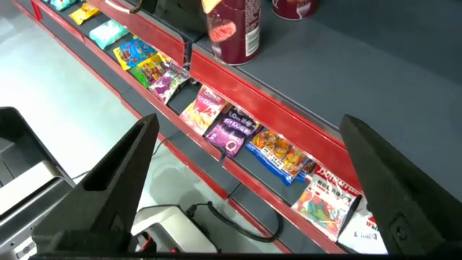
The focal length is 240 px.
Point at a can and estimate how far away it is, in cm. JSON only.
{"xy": [233, 14], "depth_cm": 23.8}
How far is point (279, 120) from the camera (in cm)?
28.9
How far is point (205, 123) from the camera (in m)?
0.74
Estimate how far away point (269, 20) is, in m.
0.35
